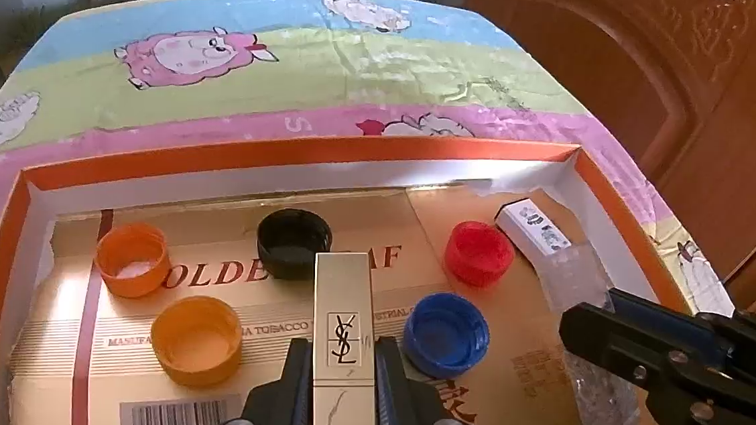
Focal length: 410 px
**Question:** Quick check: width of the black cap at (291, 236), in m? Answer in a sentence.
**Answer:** The real-world width of the black cap at (291, 236) is close to 0.030 metres.

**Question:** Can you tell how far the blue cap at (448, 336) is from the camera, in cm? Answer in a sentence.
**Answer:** The blue cap at (448, 336) lies at roughly 14.5 centimetres from the camera.

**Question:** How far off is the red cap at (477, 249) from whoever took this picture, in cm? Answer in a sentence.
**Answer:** Relative to the camera, the red cap at (477, 249) sits at a depth of 17.7 centimetres.

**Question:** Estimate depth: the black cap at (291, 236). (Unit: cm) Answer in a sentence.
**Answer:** The z-distance from the camera to the black cap at (291, 236) is 17.0 centimetres.

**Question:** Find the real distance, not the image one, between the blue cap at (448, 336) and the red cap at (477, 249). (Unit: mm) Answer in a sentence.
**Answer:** The blue cap at (448, 336) and the red cap at (477, 249) sit about 50 millimetres from each other.

